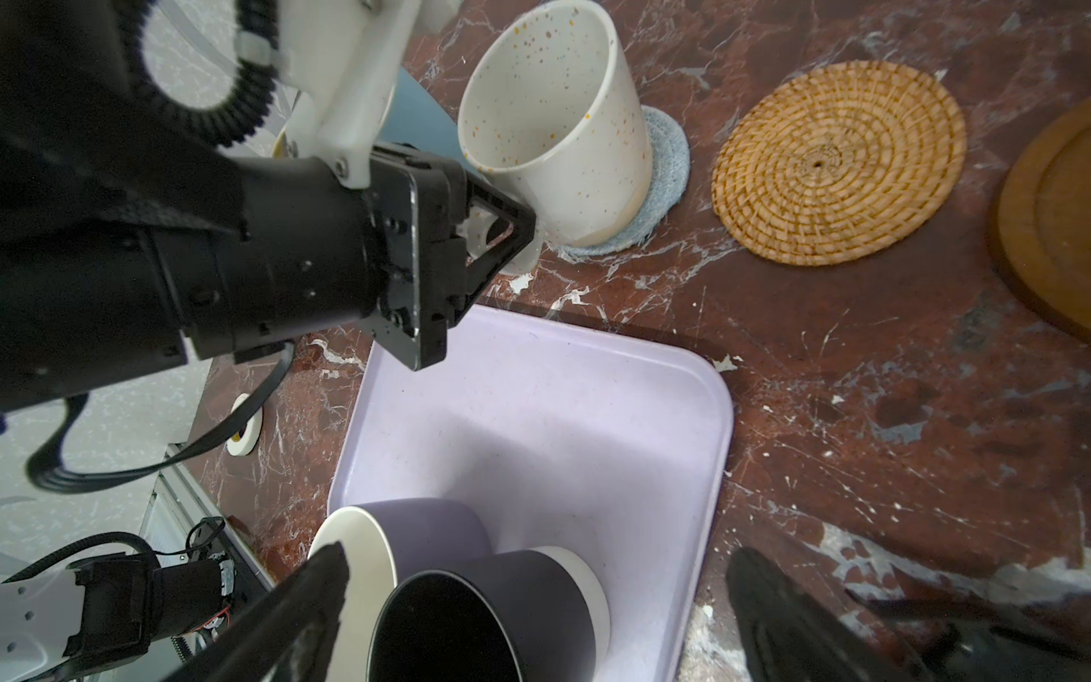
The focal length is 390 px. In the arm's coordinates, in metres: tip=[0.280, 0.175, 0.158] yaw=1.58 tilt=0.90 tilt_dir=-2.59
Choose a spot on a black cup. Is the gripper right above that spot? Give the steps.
Black cup: at (509, 635)
Where the gripper would land: (670, 502)
Error right in the picture ≈ -0.036 m
Error up in the picture ≈ -0.036 m
Picture right, in the arm's axes = (cos(yaw), sin(yaw)) = (cos(1.58), sin(1.58)) = (-0.009, 1.000)
Picture up, in the arm's axes = (-sin(yaw), cos(yaw)) = (-1.000, -0.009)
Move = error right × picture right + error up × picture up = -0.036 × (-0.009, 1.000) + (-0.036) × (-1.000, -0.009) = (0.036, -0.036) m
Target = tip + move = (0.280, 0.175) + (0.036, -0.036) = (0.316, 0.139) m
Length of the move = √(0.036² + (-0.036)²) = 0.051 m
Lined up (within 0.02 m)? 0.051 ≥ 0.02, so no
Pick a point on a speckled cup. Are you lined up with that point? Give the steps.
Speckled cup: at (551, 119)
Where the gripper would land: (670, 502)
Error right in the picture ≈ -0.040 m
Error up in the picture ≈ 0.219 m
Picture right, in the arm's axes = (cos(yaw), sin(yaw)) = (cos(1.58), sin(1.58)) = (-0.009, 1.000)
Picture up, in the arm's axes = (-sin(yaw), cos(yaw)) = (-1.000, -0.009)
Move = error right × picture right + error up × picture up = -0.040 × (-0.009, 1.000) + 0.219 × (-1.000, -0.009) = (-0.219, -0.042) m
Target = tip + move = (0.280, 0.175) + (-0.219, -0.042) = (0.061, 0.133) m
Length of the move = √((-0.219)² + (-0.042)²) = 0.223 m
Lined up (within 0.02 m)? 0.223 ≥ 0.02, so no
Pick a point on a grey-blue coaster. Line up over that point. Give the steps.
Grey-blue coaster: at (665, 131)
Where the gripper would land: (670, 502)
Error right in the picture ≈ 0.020 m
Error up in the picture ≈ 0.218 m
Picture right, in the arm's axes = (cos(yaw), sin(yaw)) = (cos(1.58), sin(1.58)) = (-0.009, 1.000)
Picture up, in the arm's axes = (-sin(yaw), cos(yaw)) = (-1.000, -0.009)
Move = error right × picture right + error up × picture up = 0.020 × (-0.009, 1.000) + 0.218 × (-1.000, -0.009) = (-0.218, 0.018) m
Target = tip + move = (0.280, 0.175) + (-0.218, 0.018) = (0.062, 0.193) m
Length of the move = √((-0.218)² + 0.018²) = 0.219 m
Lined up before moving (within 0.02 m)? 0.219 ≥ 0.02, so no
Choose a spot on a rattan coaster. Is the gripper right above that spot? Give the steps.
Rattan coaster: at (838, 164)
Where the gripper would land: (670, 502)
Error right in the picture ≈ 0.102 m
Error up in the picture ≈ 0.160 m
Picture right, in the arm's axes = (cos(yaw), sin(yaw)) = (cos(1.58), sin(1.58)) = (-0.009, 1.000)
Picture up, in the arm's axes = (-sin(yaw), cos(yaw)) = (-1.000, -0.009)
Move = error right × picture right + error up × picture up = 0.102 × (-0.009, 1.000) + 0.160 × (-1.000, -0.009) = (-0.161, 0.101) m
Target = tip + move = (0.280, 0.175) + (-0.161, 0.101) = (0.119, 0.276) m
Length of the move = √((-0.161)² + 0.101²) = 0.190 m
Lined up (within 0.02 m)? 0.190 ≥ 0.02, so no
